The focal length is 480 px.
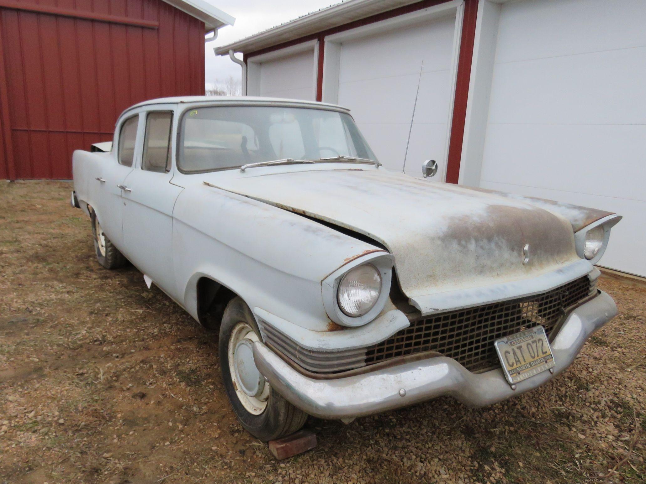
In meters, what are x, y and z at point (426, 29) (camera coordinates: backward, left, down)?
(-7.33, -1.52, -3.15)

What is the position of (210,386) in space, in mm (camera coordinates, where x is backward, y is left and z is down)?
(-2687, 633, 815)

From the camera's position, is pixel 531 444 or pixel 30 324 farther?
pixel 30 324

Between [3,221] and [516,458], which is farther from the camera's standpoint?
[3,221]

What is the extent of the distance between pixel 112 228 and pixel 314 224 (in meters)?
2.58

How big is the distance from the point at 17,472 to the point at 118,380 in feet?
2.56

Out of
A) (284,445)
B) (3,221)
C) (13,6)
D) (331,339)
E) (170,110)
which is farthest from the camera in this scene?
(13,6)

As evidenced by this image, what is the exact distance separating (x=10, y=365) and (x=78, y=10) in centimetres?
870

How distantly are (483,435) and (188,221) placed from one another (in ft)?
6.04

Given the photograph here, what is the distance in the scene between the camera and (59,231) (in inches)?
242

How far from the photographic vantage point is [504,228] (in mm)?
2137

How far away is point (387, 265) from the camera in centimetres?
172

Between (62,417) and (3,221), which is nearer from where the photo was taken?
(62,417)

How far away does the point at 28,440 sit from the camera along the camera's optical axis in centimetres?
213

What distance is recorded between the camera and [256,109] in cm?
314

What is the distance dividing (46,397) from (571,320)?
271cm

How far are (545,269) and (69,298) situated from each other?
138 inches

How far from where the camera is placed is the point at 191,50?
10403mm

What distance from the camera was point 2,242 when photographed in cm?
541

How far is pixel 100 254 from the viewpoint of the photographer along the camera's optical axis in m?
4.76

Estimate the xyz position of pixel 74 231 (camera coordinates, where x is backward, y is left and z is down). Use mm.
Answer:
(-6209, 3233, -140)

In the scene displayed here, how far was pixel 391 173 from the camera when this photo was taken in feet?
10.7

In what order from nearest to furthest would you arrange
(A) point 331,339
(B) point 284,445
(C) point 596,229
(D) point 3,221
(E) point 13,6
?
(A) point 331,339, (B) point 284,445, (C) point 596,229, (D) point 3,221, (E) point 13,6
